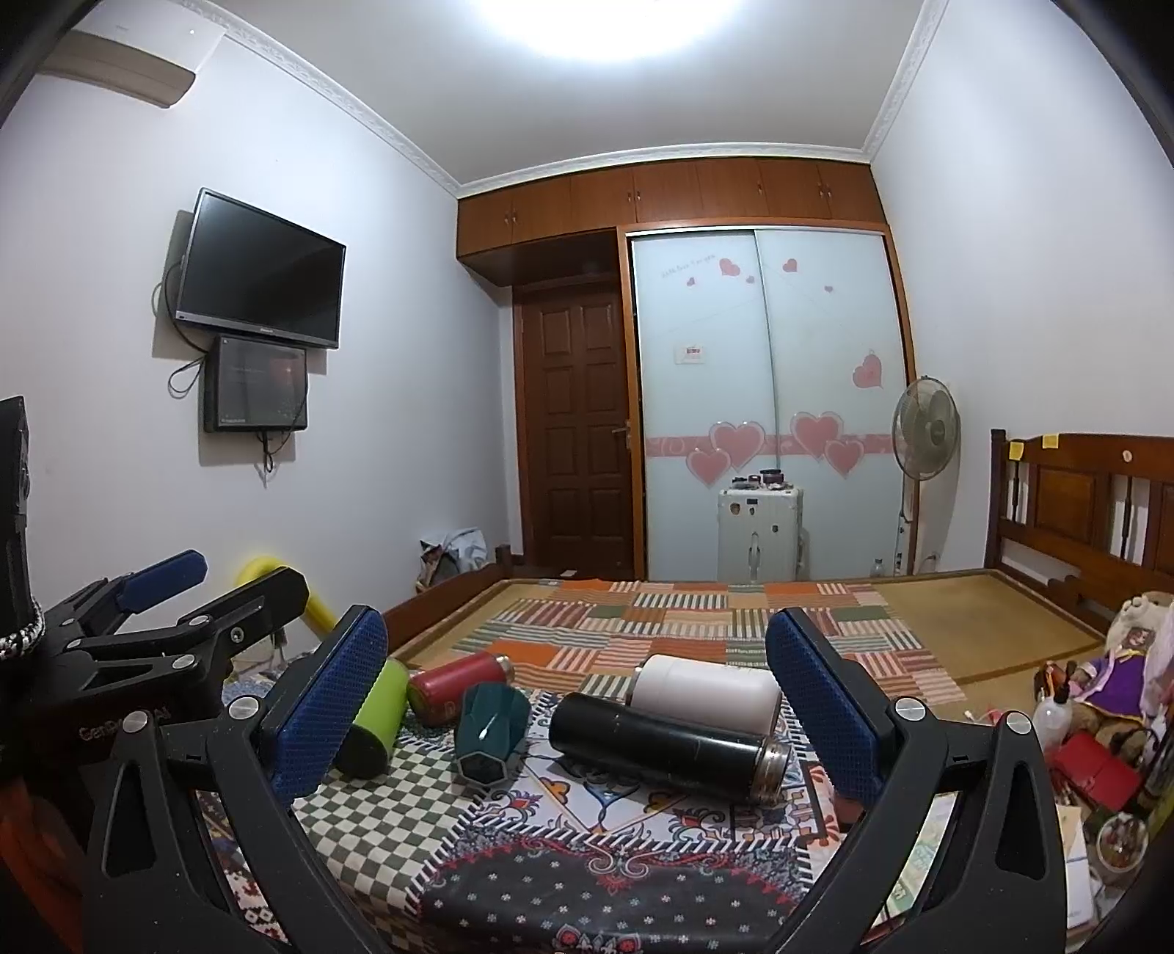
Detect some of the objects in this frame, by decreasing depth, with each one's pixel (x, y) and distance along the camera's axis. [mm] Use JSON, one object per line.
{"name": "brown wooden door", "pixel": [574, 460], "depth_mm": 3074}
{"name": "brown wooden door", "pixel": [484, 220], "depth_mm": 2415}
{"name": "brown wooden door", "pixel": [541, 208], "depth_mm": 2308}
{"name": "brown wooden door", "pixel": [604, 198], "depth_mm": 2198}
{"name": "brown wooden door", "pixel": [666, 191], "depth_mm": 2097}
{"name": "brown wooden door", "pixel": [729, 187], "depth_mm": 1996}
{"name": "brown wooden door", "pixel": [793, 188], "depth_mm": 1891}
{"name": "brown wooden door", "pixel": [851, 193], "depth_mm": 1791}
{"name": "electric fan", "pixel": [925, 428], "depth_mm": 1426}
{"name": "flat screen television", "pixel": [247, 269], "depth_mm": 1041}
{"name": "red bottle", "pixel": [435, 695], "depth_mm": 429}
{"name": "white cylindrical bottle", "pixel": [716, 695], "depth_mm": 356}
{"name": "green bottle", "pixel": [366, 748], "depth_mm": 327}
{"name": "black thermos bottle", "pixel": [736, 767], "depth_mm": 276}

